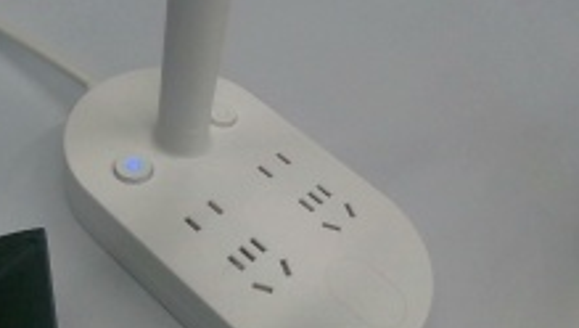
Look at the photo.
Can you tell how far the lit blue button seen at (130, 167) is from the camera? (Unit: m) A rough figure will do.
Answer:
0.23
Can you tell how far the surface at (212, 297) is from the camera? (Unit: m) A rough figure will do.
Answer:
0.21
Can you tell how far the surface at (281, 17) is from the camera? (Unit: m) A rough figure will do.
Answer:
0.39
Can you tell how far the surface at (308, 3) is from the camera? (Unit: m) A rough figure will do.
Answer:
0.41
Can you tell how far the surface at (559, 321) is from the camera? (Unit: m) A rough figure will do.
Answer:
0.27
